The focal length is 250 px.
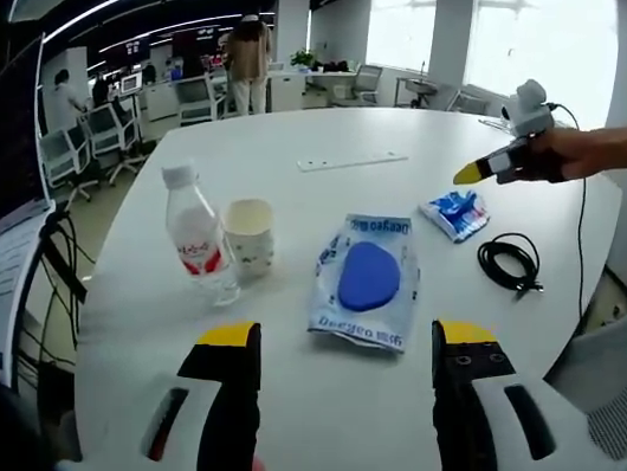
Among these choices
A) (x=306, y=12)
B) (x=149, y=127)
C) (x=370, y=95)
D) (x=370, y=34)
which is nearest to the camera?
(x=370, y=95)

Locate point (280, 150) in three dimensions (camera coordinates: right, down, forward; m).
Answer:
(-0.090, -0.222, 0.635)

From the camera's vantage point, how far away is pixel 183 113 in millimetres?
2199

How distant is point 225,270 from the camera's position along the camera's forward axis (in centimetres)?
25.2

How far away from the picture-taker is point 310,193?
0.468 meters

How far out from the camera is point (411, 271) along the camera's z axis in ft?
1.002

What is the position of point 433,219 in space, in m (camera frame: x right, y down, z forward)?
(0.201, -0.025, 0.386)

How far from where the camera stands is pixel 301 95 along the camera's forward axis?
9.557 ft

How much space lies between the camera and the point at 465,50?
1.842 m

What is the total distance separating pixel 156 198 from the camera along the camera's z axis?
0.467 metres

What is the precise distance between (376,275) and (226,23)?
6.963 metres

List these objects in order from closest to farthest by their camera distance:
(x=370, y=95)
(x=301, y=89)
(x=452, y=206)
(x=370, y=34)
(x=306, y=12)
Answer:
1. (x=452, y=206)
2. (x=370, y=95)
3. (x=301, y=89)
4. (x=370, y=34)
5. (x=306, y=12)

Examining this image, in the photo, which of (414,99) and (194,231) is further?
(414,99)

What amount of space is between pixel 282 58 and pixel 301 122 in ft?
17.230

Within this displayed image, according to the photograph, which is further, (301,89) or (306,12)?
(306,12)

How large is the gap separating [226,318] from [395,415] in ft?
0.675

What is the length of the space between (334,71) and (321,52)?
330.8 cm

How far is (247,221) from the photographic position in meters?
0.279

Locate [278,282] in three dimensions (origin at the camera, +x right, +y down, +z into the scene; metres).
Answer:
(-0.045, 0.059, 0.311)

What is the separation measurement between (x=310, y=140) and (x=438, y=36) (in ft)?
9.906

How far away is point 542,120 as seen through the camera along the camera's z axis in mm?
191

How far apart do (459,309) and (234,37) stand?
2646 millimetres

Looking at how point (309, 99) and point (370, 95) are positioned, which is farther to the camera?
point (309, 99)
